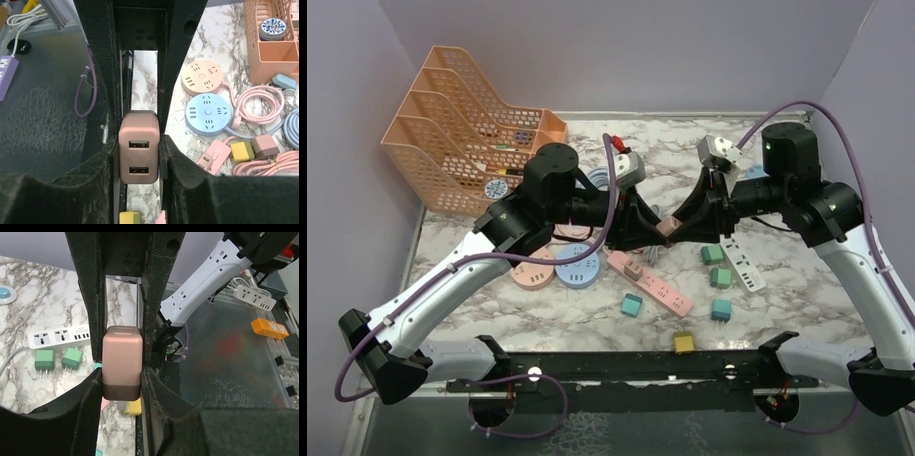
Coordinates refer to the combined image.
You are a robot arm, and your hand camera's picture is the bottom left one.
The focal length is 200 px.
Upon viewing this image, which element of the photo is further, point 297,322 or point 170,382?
point 297,322

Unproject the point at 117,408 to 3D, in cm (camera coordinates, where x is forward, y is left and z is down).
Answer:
(47.9, 7.6, 15.4)

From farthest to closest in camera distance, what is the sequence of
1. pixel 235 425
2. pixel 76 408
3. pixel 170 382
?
1. pixel 170 382
2. pixel 76 408
3. pixel 235 425

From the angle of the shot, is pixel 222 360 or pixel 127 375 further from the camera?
pixel 222 360

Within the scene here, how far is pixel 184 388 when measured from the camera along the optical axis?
56.9 cm

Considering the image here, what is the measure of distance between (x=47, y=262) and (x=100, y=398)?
2.316ft

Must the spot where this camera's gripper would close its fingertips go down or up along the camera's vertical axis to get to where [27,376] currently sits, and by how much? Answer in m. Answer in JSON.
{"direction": "down", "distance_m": 0.057}

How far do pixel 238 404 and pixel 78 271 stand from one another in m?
0.61

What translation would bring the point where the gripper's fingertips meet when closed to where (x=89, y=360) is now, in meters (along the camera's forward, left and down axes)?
(0.374, 0.137, 0.025)

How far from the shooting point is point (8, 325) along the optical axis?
49.7cm

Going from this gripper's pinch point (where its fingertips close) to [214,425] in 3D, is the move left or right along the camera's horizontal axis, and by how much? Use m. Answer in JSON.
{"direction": "right", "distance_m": 0.031}

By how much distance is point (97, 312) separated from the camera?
127 mm

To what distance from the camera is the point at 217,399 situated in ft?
1.93

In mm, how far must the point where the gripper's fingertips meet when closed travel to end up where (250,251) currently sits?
336

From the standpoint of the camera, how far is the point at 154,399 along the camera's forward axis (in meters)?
0.09

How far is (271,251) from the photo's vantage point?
0.36m

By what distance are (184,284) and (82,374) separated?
1.063 ft

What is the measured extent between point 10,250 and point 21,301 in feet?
0.75

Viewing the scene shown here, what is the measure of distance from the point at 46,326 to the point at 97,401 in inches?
19.18

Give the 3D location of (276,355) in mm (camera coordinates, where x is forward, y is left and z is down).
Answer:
(762, -453, 40)

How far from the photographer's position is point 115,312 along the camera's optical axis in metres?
0.64

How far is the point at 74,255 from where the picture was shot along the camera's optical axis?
112 millimetres

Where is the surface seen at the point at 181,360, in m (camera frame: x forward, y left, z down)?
(0.614, -0.093, 0.051)

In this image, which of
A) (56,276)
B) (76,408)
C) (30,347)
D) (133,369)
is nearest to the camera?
(76,408)

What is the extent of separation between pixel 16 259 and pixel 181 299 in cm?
55.4

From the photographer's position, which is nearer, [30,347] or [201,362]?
[30,347]

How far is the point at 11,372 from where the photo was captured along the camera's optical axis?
441 mm
